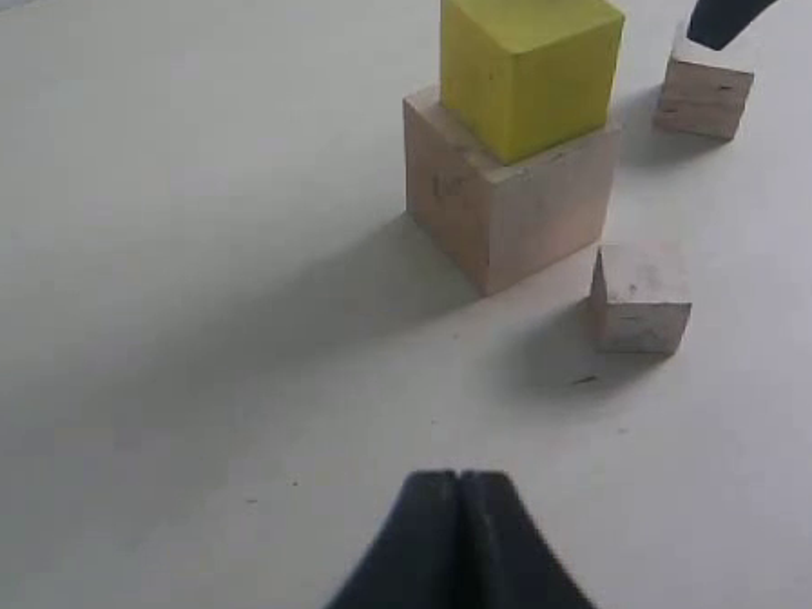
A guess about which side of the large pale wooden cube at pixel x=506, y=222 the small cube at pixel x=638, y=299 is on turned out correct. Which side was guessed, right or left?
right
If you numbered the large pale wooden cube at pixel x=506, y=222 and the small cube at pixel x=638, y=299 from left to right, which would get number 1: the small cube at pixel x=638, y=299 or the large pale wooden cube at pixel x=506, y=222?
the large pale wooden cube
